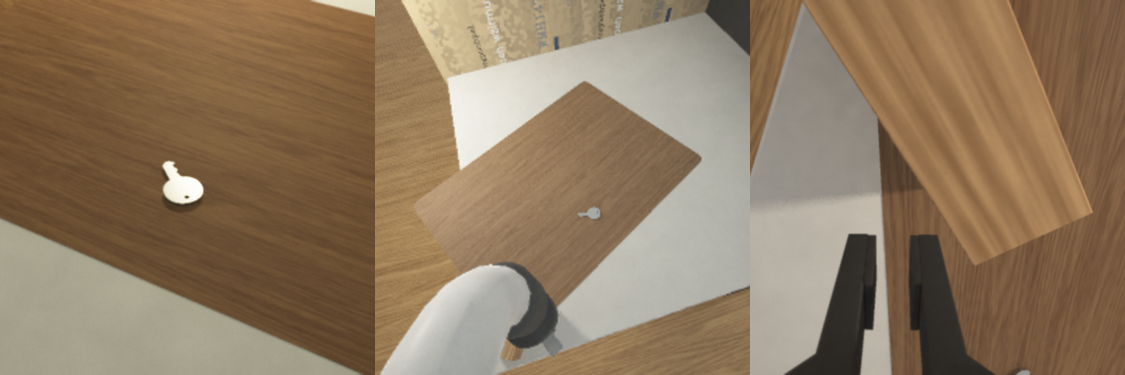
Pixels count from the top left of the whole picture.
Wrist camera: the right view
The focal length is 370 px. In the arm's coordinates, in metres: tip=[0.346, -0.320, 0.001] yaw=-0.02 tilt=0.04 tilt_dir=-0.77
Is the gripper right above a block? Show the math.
Block: pixel (962, 113)
Going straight down, the gripper lands at: (890, 153)
Error right in the image ≈ 0.020 m
Error up in the image ≈ 0.042 m
Image right, in the arm's axes = (cos(yaw), sin(yaw)) = (cos(-0.02), sin(-0.02)) = (1.000, -0.020)
Image up, in the arm's axes = (-sin(yaw), cos(yaw)) = (0.020, 1.000)
Move = error right × image right + error up × image up = 0.020 × (1.000, -0.020) + 0.042 × (0.020, 1.000) = (0.021, 0.042) m
New position = tip + move = (0.346, -0.320) + (0.021, 0.042) = (0.367, -0.278) m
Distance to move = √(0.021² + 0.042²) = 0.047 m
Lined up (within 0.02 m)? 0.047 ≥ 0.02, so no
